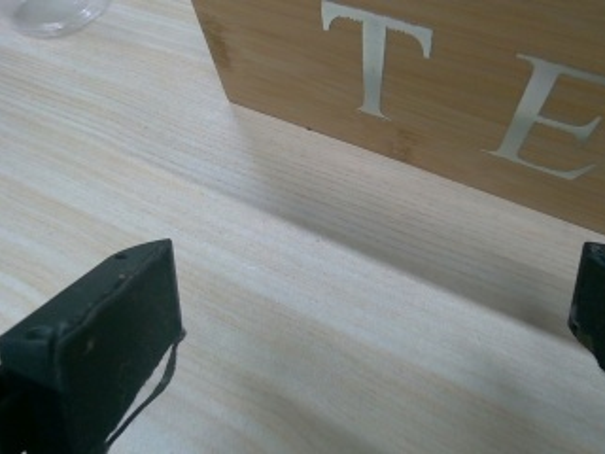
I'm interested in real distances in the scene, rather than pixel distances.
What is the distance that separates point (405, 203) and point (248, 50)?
74 millimetres

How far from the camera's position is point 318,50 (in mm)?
123

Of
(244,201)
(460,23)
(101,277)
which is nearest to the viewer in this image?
(101,277)

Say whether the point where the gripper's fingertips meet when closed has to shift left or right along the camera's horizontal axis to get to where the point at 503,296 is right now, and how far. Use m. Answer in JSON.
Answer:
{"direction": "right", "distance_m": 0.042}

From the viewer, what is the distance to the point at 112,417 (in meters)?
0.069

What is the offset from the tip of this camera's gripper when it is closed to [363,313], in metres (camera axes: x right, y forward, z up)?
(0.000, 0.010, -0.019)

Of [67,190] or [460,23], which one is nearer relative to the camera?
[460,23]

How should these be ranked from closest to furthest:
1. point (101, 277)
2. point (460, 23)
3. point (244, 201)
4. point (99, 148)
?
point (101, 277)
point (460, 23)
point (244, 201)
point (99, 148)

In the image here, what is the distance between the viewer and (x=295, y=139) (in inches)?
6.18

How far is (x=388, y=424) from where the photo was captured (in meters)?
0.106

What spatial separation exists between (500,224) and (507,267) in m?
0.015

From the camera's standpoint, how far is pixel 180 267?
13.7 centimetres

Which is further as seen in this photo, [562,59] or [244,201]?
[244,201]

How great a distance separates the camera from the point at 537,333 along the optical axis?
0.366ft

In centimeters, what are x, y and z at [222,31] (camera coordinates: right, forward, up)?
(-2.6, 13.8, 6.5)

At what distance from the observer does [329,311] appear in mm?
123

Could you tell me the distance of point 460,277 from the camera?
0.402 feet

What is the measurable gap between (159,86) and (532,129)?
0.148m

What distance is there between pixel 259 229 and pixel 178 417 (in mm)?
60

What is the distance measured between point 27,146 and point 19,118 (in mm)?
18

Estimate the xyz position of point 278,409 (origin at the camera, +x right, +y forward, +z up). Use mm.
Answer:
(-6, 112, -49)

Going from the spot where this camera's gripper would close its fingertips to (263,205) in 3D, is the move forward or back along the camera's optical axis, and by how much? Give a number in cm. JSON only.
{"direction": "forward", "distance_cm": 3.3}

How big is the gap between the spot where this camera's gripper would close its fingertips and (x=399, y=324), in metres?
0.025

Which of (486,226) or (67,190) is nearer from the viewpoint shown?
(486,226)

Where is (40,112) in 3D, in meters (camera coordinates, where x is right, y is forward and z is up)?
(-0.109, 0.182, 0.048)

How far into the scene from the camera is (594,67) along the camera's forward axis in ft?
0.276

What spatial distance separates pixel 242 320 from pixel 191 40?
13.7cm
